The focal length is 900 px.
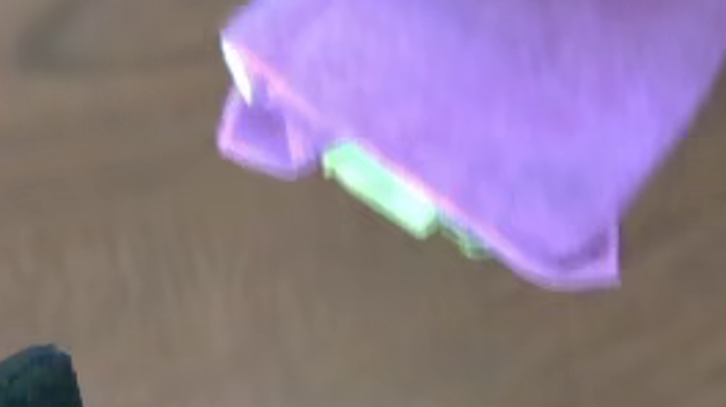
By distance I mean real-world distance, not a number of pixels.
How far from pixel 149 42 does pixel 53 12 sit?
4.3 cm

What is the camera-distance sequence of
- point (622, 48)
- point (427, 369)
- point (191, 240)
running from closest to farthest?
point (622, 48) < point (427, 369) < point (191, 240)

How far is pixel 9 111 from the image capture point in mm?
366

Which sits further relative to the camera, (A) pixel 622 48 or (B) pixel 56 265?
(B) pixel 56 265

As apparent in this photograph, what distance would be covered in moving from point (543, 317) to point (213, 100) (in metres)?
0.15

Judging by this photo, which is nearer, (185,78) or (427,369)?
(427,369)

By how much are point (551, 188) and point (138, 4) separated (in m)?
0.18

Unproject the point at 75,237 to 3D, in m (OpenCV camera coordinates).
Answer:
(-0.104, 0.011, 0.352)

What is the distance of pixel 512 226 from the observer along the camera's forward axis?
31.4 centimetres

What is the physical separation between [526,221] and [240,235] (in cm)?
10.5

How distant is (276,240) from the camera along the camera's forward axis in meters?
0.34

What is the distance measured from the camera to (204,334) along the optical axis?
33.7 centimetres

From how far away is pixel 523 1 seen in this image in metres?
0.29

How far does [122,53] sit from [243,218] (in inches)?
3.30

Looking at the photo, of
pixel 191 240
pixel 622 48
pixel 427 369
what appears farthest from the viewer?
pixel 191 240

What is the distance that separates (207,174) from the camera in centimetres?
34.7

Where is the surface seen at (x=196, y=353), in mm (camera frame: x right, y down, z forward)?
(-57, 52, 337)

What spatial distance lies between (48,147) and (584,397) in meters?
0.22

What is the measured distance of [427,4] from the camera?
29.0cm

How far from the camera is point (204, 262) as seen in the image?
1.122 ft

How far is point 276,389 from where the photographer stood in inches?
12.97

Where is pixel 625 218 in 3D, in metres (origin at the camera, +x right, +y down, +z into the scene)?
(0.095, 0.006, 0.317)

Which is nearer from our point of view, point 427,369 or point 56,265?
point 427,369
